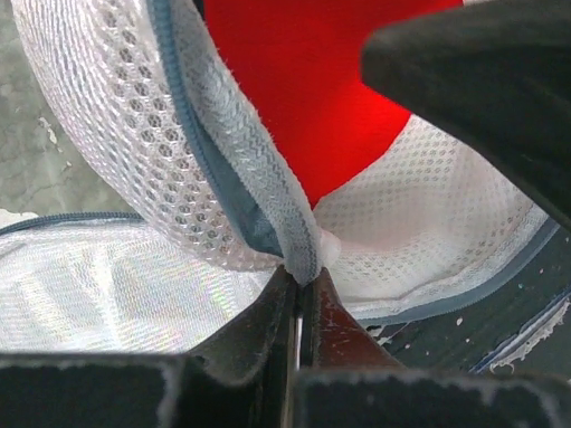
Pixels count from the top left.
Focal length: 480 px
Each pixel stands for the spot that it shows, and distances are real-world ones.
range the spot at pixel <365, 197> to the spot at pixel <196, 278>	7.6cm
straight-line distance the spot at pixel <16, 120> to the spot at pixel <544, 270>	26.7cm
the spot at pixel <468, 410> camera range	3.1cm
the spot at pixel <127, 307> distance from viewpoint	19.9cm
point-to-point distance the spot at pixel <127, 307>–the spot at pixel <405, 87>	15.2cm
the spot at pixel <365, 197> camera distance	18.6cm
